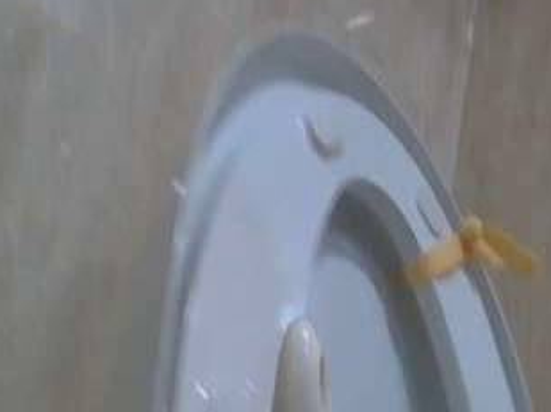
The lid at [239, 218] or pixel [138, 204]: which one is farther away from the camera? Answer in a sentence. Given the lid at [239, 218] and pixel [138, 204], the farther one from the lens is pixel [138, 204].
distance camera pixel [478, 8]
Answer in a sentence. From the viewpoint of this photo, pixel [478, 8] is 1103 mm away.
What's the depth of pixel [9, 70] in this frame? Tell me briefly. Pixel [9, 70] is at a depth of 530 mm.
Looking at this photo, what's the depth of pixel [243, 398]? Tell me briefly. The photo places pixel [243, 398] at a depth of 297 mm.
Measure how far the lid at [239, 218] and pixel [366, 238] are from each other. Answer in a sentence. distance from the lid at [239, 218] to pixel [366, 238] is roughly 155 mm
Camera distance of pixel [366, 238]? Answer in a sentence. The estimated depth of pixel [366, 238] from the camera is 466 mm.
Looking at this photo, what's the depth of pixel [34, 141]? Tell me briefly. Pixel [34, 141] lies at roughly 543 mm from the camera.
